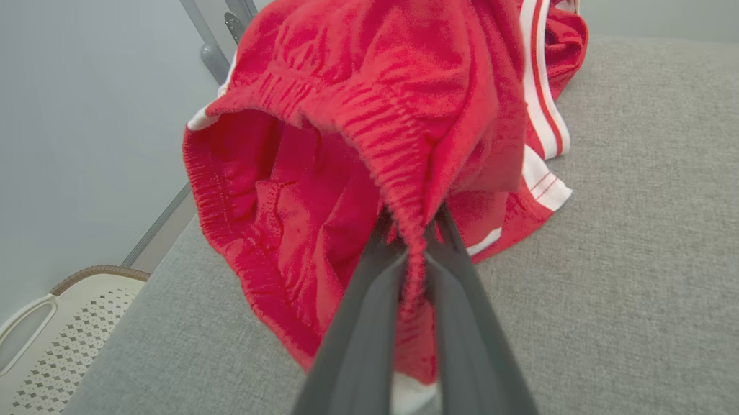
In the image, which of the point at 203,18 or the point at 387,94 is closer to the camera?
the point at 387,94

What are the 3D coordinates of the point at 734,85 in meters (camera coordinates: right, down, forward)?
(0.244, -0.081, 0.199)

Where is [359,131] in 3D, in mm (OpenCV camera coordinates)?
(-2, -18, 84)

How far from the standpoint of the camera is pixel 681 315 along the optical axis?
5.34 inches

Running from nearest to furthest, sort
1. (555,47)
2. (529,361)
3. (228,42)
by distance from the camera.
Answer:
(529,361) < (555,47) < (228,42)

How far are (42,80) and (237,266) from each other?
18.14 inches

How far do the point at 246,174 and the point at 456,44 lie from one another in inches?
5.75

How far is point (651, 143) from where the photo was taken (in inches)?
7.32

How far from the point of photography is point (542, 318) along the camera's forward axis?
15.1 centimetres

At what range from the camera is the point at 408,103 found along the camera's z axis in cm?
8.7

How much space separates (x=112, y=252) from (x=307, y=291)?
0.546 metres

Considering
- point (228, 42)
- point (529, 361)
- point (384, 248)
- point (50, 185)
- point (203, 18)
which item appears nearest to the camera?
point (384, 248)

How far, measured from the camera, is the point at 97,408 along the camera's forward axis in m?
0.187

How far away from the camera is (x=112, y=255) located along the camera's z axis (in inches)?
22.54

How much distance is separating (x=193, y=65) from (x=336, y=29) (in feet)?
1.972

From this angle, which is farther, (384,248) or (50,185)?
(50,185)

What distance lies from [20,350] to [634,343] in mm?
666

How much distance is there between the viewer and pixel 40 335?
496 mm

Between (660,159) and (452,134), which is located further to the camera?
(660,159)

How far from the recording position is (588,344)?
140 millimetres

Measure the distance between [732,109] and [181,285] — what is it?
350 millimetres

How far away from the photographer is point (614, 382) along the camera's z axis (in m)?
0.131

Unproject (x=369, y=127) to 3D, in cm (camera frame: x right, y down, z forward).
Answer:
(0.0, -2.0, 8.5)
